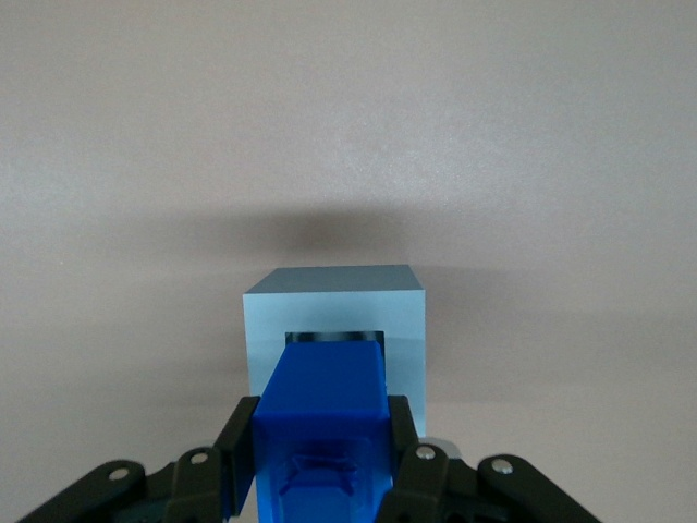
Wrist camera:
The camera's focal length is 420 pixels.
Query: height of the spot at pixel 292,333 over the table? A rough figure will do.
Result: 3 in
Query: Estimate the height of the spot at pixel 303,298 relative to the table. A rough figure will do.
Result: 3 in
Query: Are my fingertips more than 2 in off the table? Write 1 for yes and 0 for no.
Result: 1
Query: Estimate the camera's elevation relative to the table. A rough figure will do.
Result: 11 in
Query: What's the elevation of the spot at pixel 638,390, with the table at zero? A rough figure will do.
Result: 0 in
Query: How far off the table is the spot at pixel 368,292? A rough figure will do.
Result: 3 in
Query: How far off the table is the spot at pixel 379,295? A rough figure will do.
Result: 3 in
